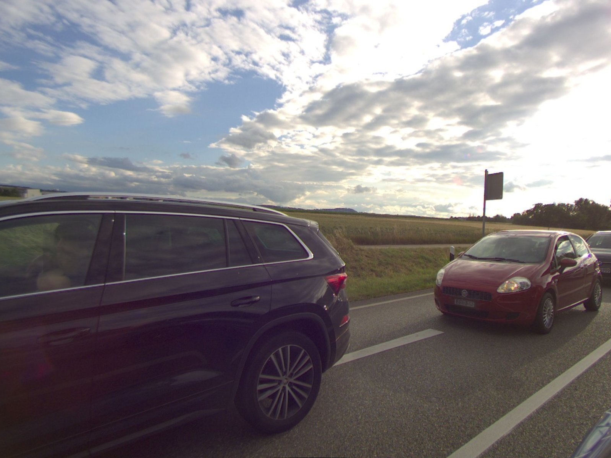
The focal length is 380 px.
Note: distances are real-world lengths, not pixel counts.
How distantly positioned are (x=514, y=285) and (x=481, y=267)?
539mm

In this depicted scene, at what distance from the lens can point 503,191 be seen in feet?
46.8

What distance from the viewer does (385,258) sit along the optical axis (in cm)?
1459

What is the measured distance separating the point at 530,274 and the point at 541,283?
7.3 inches

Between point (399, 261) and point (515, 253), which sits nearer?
point (515, 253)

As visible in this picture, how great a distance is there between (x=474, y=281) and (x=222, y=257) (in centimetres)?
418

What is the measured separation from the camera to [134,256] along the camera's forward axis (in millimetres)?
2136

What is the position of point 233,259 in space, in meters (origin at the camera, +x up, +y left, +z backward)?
(-0.21, 0.53, -2.79)

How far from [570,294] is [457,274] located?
6.04 feet

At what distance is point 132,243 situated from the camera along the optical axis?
2381 mm

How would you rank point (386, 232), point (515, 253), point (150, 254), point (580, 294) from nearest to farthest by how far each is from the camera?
point (150, 254) < point (580, 294) < point (515, 253) < point (386, 232)

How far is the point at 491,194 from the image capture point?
48.6ft

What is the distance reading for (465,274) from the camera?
5.75m

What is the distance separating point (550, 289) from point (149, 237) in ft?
18.2

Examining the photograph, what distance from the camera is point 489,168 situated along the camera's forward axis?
14.8 m

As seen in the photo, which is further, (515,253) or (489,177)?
(489,177)

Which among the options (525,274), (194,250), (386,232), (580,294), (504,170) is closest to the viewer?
(194,250)

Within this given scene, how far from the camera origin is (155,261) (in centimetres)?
241

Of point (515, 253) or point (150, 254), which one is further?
point (515, 253)

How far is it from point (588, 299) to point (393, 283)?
14.4ft

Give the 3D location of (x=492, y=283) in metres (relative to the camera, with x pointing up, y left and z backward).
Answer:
(-0.74, -2.65, -5.32)

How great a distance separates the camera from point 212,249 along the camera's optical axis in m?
2.73

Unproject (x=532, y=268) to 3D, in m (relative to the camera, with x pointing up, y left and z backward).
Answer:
(-0.54, -3.27, -5.42)
